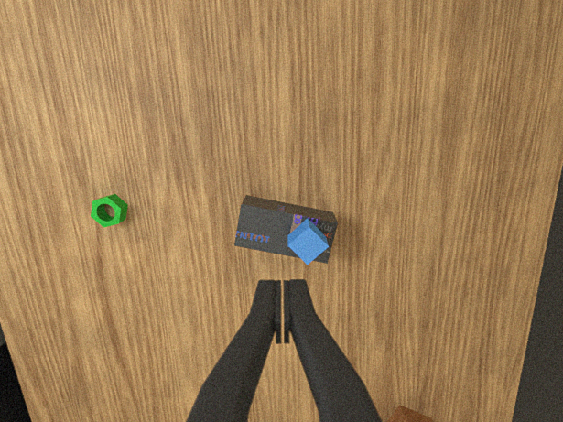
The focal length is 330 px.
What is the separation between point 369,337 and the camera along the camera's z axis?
0.43 metres

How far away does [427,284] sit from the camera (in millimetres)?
403

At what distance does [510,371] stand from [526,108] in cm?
33.8

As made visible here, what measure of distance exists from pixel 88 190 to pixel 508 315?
1.752 ft

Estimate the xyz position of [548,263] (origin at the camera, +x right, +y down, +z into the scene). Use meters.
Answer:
(1.104, 0.215, 1.346)

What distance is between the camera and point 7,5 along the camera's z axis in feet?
1.07

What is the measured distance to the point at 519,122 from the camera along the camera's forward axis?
0.35 meters

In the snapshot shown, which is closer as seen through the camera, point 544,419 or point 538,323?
point 538,323

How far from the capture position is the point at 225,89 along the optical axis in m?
0.34

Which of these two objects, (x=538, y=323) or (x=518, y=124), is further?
(x=538, y=323)

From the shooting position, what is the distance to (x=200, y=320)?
1.395 ft

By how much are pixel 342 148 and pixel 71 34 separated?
11.92 inches

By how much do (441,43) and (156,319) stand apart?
458 millimetres

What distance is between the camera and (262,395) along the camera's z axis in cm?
45.7

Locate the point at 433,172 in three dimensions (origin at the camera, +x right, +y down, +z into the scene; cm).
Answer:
(17.0, -4.3, 36.4)

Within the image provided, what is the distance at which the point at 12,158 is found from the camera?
1.218ft

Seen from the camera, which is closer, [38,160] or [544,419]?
[38,160]
